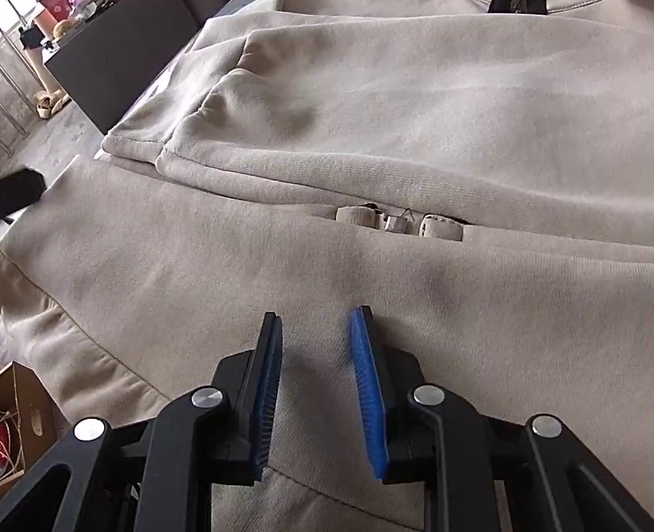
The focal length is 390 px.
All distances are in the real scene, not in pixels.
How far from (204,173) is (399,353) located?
0.407 feet

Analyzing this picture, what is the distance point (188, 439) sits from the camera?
0.07 metres

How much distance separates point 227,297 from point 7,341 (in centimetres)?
125.7

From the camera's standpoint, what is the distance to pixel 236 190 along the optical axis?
0.541 feet

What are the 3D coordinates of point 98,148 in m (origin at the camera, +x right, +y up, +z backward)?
(-0.871, 0.429, -1.262)

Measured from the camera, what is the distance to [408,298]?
0.12 m

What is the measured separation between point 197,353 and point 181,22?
1518mm

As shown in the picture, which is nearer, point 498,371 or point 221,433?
point 221,433

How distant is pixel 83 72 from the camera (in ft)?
3.52

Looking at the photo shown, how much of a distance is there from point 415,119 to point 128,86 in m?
1.45

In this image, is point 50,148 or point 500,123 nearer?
point 500,123

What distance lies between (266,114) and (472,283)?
140 mm

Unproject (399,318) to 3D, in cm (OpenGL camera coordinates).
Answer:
(2.2, -1.6, -12.0)

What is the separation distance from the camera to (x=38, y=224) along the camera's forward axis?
0.648 ft

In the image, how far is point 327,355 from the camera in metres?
0.12

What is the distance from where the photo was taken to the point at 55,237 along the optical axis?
191 mm

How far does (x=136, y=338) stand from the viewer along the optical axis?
0.488ft

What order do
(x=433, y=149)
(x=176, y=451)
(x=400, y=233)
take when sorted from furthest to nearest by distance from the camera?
(x=433, y=149), (x=400, y=233), (x=176, y=451)

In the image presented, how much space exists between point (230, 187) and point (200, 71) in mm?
127

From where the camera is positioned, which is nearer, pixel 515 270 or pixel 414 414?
pixel 414 414

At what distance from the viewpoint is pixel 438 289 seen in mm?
119

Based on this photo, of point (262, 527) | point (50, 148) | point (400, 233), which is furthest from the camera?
point (50, 148)

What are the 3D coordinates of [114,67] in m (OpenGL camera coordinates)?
(-0.777, 0.707, -1.143)
